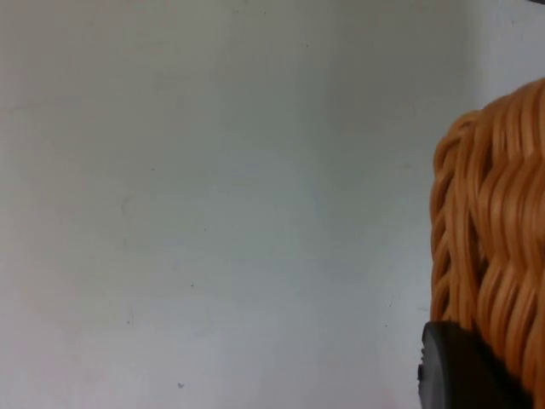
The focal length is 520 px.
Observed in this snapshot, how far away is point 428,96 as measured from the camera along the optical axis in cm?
39.7

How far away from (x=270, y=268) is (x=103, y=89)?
149 millimetres

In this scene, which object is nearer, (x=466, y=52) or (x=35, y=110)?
(x=35, y=110)

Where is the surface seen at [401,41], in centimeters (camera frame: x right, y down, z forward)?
(9.1, -12.6, 38.3)

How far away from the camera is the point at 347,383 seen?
37.5cm

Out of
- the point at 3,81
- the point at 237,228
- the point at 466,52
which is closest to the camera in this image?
the point at 3,81

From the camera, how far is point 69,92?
285 millimetres

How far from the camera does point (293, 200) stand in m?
0.349

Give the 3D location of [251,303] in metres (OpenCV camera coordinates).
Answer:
(-0.016, 0.058, 0.338)

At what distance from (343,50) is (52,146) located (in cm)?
19.9

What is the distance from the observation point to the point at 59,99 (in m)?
0.283

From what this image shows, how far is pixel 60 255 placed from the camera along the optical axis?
0.939 ft

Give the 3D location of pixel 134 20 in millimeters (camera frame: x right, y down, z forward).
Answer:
(-80, -110, 299)

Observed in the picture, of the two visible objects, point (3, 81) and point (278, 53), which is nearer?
point (3, 81)

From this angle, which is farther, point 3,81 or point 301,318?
point 301,318

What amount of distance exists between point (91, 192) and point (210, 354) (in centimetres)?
12.2

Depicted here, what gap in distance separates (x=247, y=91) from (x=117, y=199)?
10.5cm

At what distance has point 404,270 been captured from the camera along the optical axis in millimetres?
394

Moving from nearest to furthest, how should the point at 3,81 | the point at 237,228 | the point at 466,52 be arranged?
1. the point at 3,81
2. the point at 237,228
3. the point at 466,52

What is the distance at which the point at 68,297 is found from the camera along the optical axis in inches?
11.36

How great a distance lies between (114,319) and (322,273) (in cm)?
14.0

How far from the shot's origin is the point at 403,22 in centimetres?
38.3

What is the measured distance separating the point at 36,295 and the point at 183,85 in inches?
5.65
